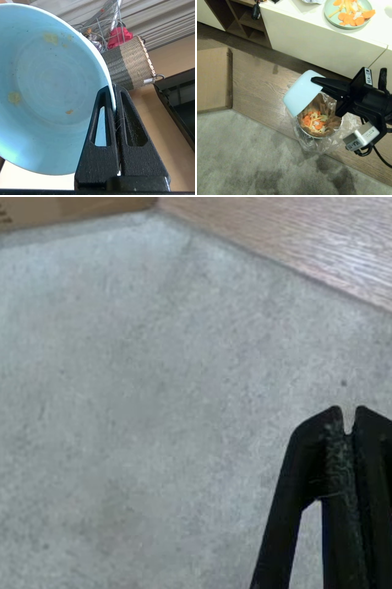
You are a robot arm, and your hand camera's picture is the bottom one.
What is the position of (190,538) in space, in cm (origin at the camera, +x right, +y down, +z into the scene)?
(-0.4, 12.8, 69.5)

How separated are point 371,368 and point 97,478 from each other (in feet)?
0.865

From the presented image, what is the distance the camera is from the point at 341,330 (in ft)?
2.383

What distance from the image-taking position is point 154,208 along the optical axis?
78.3 cm

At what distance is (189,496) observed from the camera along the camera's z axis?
0.705 m

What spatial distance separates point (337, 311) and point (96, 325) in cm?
22.1

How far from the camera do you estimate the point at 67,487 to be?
2.368ft

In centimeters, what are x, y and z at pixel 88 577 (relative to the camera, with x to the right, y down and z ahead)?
(-9.3, 16.2, 69.8)

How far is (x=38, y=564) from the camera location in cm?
70.7

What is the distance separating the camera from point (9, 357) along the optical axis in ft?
2.495

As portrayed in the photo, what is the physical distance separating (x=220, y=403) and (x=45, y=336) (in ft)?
0.569

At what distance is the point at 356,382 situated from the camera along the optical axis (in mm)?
711

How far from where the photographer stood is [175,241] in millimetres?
770

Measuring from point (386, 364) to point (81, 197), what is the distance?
31.0cm

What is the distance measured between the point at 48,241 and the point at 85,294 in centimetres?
6.4

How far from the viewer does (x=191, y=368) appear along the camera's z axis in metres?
0.735

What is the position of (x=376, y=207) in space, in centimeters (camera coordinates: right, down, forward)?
(17.0, -17.2, 75.8)

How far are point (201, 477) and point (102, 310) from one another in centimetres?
18.2
